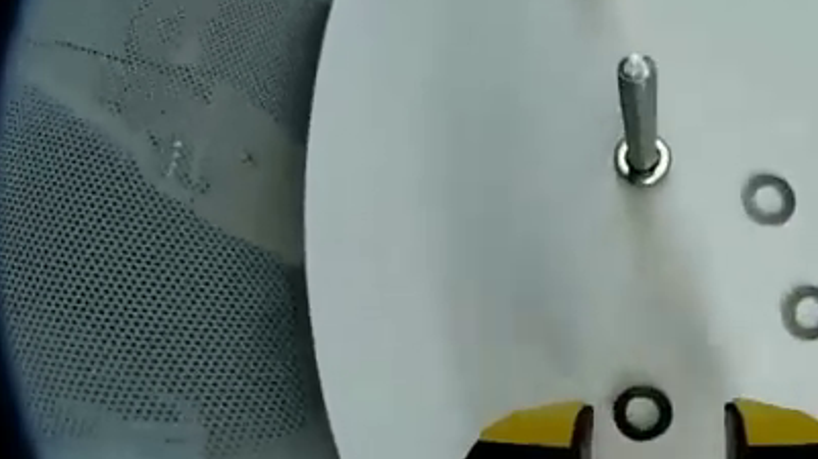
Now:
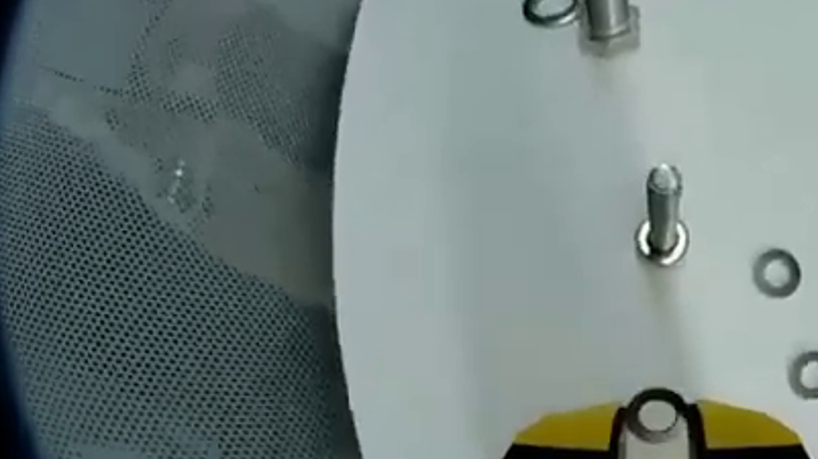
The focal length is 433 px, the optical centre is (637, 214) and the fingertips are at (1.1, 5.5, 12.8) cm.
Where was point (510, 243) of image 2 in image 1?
[483, 173]
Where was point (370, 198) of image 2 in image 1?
[346, 138]
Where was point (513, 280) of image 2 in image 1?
[483, 212]
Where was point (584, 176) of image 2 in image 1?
[563, 100]
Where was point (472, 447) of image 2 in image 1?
[447, 420]
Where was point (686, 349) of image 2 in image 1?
[669, 283]
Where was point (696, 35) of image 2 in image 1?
out of view
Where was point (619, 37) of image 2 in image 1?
out of view
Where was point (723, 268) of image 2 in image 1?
[709, 191]
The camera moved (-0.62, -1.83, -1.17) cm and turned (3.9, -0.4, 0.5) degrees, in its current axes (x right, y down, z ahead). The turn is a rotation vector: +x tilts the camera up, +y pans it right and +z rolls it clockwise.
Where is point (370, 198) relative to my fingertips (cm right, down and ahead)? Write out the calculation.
Same point in image 1: (346, 138)
Lens distortion: too large to triangulate
Depth by eye ≈ 18.4 cm
Right of the camera ≈ -13.2 cm
Down from the camera ≈ -0.8 cm
From the fingertips = (right, down, depth) - fingertips = (-13.2, -0.8, 18.4) - (1.1, 5.5, 12.8) = (-14.3, -6.3, 5.6) cm
Between the fingers? no
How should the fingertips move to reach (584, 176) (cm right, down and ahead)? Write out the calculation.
Same point in image 1: (563, 100)
Lens distortion: too large to triangulate
Depth by eye ≈ 18.3 cm
Right of the camera = (x - centre x) · depth / focal length = (584 - 637) · 18.3 / 433 = -2.2 cm
Down from the camera = (y - centre y) · depth / focal length = (176 - 214) · 18.3 / 433 = -1.6 cm
From the fingertips = (right, down, depth) - fingertips = (-2.2, -1.6, 18.3) - (1.1, 5.5, 12.8) = (-3.3, -7.1, 5.5) cm
Between the fingers? no
